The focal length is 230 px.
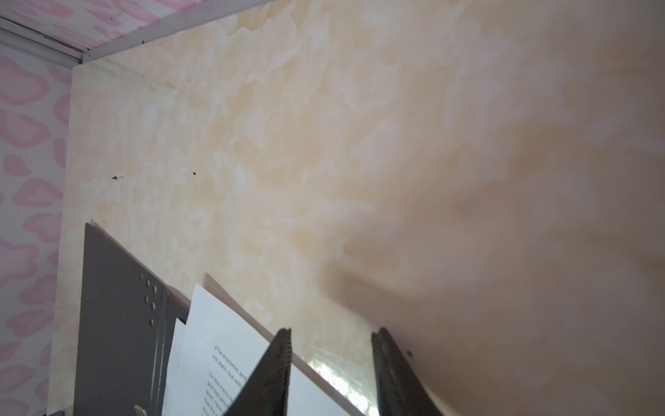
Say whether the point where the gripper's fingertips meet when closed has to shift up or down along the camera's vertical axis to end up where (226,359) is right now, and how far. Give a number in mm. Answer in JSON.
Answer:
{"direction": "down", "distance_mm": 43}

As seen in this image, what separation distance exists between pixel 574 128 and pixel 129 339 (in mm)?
361

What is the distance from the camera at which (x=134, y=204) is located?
243 mm

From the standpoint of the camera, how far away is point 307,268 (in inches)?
4.74

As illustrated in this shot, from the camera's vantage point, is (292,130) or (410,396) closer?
(410,396)

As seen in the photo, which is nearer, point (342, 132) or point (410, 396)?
point (410, 396)

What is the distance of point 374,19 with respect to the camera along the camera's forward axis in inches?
4.08

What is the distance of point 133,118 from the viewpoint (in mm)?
249

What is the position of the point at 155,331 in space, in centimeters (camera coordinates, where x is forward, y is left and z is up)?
(20.9, 15.8, -10.4)

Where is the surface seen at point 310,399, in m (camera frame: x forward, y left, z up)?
(0.117, 0.010, -0.091)

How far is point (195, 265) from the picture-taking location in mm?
177

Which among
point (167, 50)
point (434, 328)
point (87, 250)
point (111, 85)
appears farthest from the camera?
point (87, 250)

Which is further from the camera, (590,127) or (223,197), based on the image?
(223,197)

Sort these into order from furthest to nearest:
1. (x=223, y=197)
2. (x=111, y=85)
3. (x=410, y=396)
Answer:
(x=111, y=85) → (x=223, y=197) → (x=410, y=396)

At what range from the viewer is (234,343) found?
150 mm

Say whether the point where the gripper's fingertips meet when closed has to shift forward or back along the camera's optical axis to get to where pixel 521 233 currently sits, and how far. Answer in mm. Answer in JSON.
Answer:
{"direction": "back", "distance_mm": 19}

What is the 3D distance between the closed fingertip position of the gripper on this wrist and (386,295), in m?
0.030

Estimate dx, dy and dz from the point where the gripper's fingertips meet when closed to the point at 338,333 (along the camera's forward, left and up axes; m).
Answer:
(0.016, -0.005, -0.005)

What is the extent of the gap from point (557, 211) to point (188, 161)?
219 millimetres

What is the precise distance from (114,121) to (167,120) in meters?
0.141

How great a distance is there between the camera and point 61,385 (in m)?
0.400

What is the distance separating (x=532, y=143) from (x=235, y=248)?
0.511ft

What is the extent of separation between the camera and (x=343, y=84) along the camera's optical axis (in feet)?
0.366

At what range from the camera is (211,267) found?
6.57 inches

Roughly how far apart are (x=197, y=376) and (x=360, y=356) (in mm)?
141

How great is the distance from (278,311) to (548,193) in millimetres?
127

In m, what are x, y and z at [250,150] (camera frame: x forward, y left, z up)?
(0.147, 0.050, 0.034)
